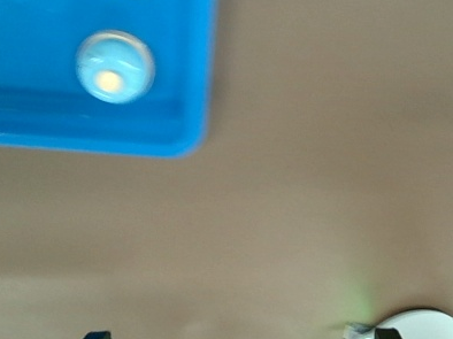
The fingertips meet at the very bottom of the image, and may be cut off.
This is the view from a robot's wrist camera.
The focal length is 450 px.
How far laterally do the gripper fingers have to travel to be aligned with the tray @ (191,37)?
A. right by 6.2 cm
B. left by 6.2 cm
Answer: B
